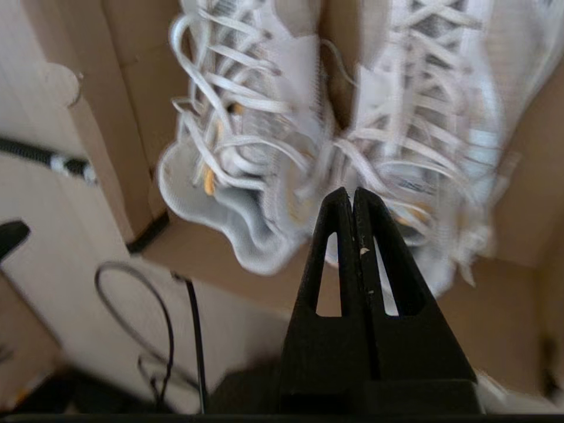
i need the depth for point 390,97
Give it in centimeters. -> 20.8 centimeters
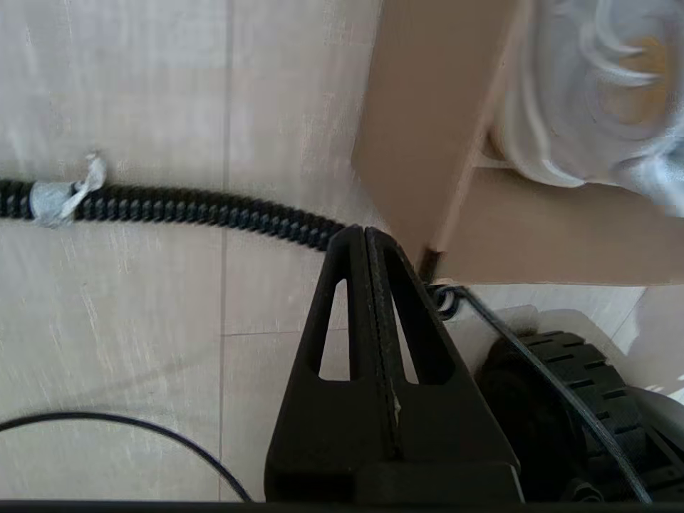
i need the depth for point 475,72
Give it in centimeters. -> 16.1 centimeters
